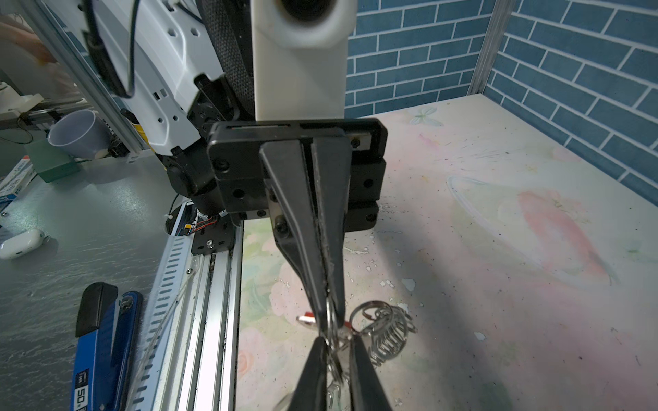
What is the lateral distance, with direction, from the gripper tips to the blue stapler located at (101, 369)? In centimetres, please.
Left: 27.5 cm.

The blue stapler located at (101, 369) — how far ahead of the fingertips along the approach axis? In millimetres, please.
103 mm.

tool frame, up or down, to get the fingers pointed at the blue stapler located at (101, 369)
Down.

